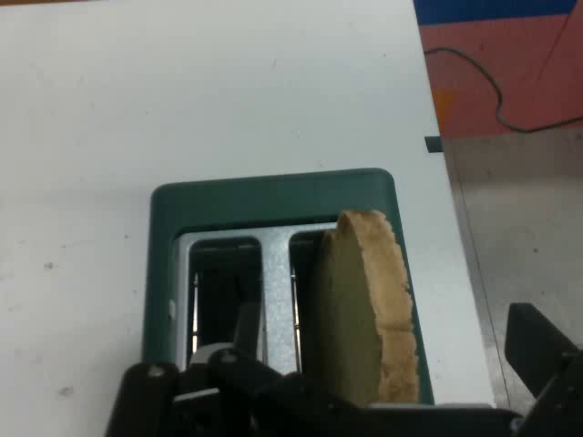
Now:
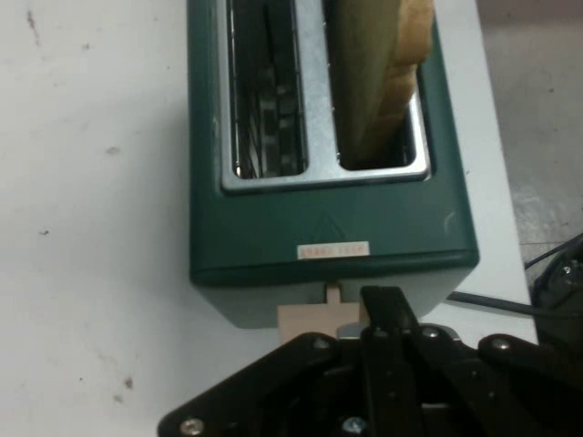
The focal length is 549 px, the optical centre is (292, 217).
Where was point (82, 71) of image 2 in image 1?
[42, 294]
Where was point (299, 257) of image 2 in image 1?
out of view
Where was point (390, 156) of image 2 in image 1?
out of view
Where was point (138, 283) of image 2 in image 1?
out of view
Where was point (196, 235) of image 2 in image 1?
out of view
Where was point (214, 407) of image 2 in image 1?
on the gripper
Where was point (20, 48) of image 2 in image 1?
out of view
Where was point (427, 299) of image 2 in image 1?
out of view
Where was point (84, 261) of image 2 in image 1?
out of view
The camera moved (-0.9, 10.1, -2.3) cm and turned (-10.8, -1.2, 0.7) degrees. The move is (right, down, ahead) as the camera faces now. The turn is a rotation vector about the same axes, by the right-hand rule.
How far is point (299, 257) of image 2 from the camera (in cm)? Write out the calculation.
Same point in image 1: out of view, so can't triangulate
Depth ~ 23.1 cm
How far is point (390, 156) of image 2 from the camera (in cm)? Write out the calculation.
Same point in image 1: out of view, so can't triangulate
Depth ~ 27.7 cm
